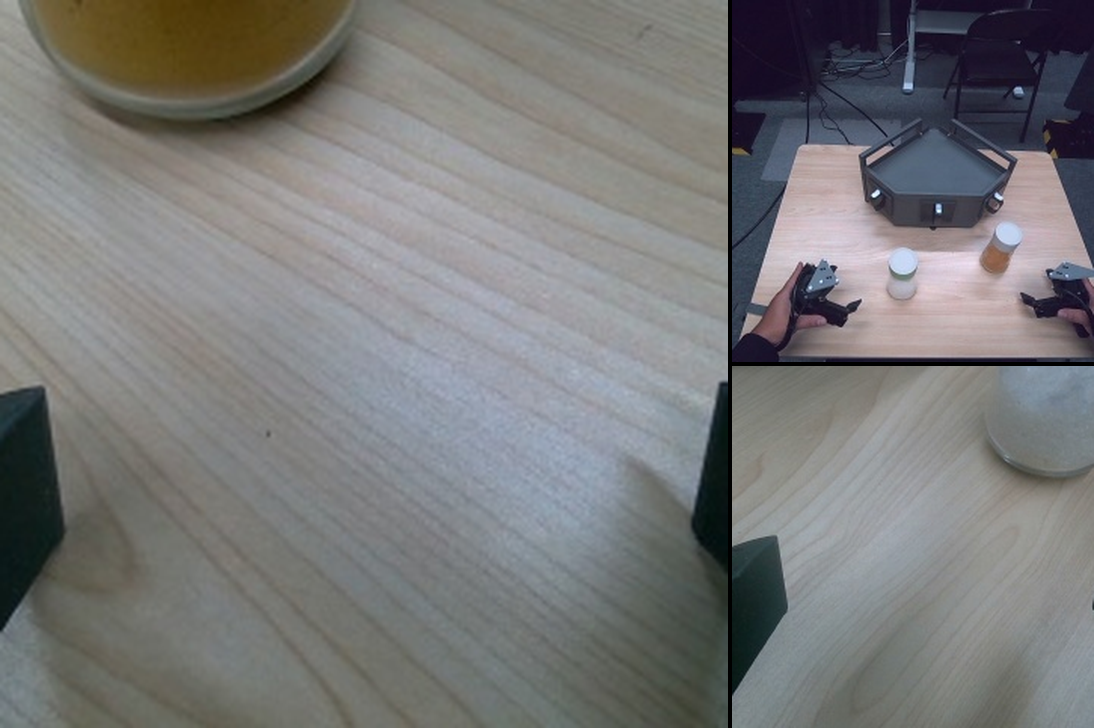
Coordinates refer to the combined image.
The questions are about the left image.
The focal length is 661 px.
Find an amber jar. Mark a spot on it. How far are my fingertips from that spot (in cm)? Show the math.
Where the fingertips would meet: at (366, 414), depth: about 11.2 cm
Amber jar: at (189, 47), depth: about 10.6 cm
Ahead = object depth - fingertip depth = 10.6 - 11.2 = -0.6 cm
Right of the fingertips: about -2.9 cm
Down from the fingertips: about -6.0 cm
Total distance = sqrt(ahead^2 + right^2 + down^2) = sqrt((-0.6)^2 + (-2.9)^2 + (-6.0)^2) = 6.7 cm
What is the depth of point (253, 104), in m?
0.119
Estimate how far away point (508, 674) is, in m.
0.084
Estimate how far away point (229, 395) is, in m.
0.101
